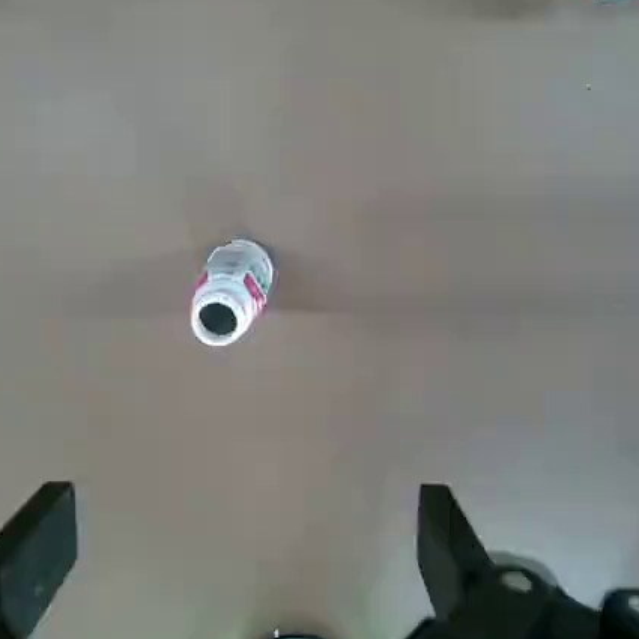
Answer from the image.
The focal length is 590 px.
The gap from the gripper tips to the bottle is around 28.7 cm.
